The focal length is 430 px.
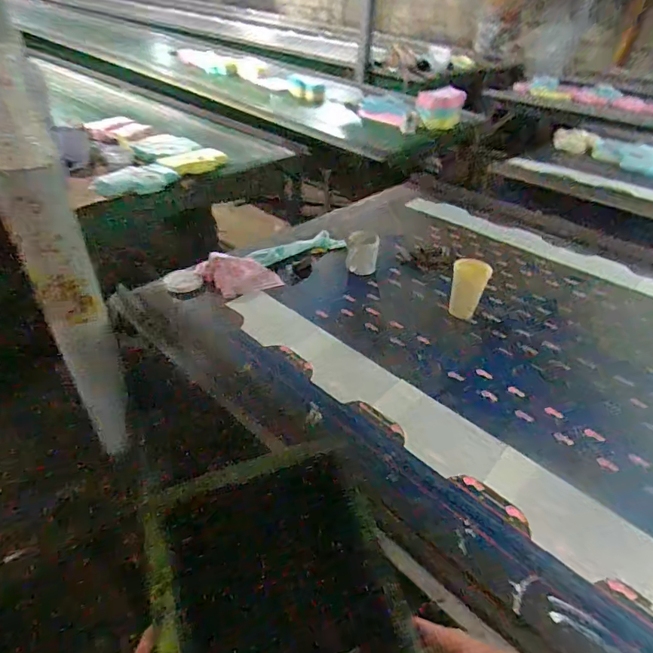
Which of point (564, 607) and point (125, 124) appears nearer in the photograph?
point (564, 607)

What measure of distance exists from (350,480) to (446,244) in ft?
2.97

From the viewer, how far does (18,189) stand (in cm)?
74.6

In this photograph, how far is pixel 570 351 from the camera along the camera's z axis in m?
0.99

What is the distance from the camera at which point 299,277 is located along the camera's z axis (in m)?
1.23

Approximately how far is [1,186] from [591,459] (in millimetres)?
1133

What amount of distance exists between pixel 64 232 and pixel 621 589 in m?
1.10

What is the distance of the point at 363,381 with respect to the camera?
890 mm

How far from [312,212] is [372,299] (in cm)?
179.5

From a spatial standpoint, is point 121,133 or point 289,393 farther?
point 121,133

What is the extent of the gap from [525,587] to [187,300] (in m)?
0.93

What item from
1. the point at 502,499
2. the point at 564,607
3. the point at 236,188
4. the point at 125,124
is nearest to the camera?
the point at 564,607

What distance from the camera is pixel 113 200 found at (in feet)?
5.33

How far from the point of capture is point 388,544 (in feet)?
2.15

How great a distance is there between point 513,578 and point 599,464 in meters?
0.30

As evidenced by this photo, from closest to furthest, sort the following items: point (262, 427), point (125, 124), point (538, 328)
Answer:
point (262, 427), point (538, 328), point (125, 124)

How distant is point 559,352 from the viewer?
991mm

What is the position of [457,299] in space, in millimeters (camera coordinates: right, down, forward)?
(322, -66, 1069)

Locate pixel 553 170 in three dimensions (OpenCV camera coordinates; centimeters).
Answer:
(111.0, -76.3, 212.7)

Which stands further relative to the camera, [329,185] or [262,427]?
[329,185]

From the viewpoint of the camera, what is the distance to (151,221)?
5.685 ft

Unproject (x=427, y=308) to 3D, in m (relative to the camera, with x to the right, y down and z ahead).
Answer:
(0.260, -0.047, 1.113)

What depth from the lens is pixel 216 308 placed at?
109.1 centimetres
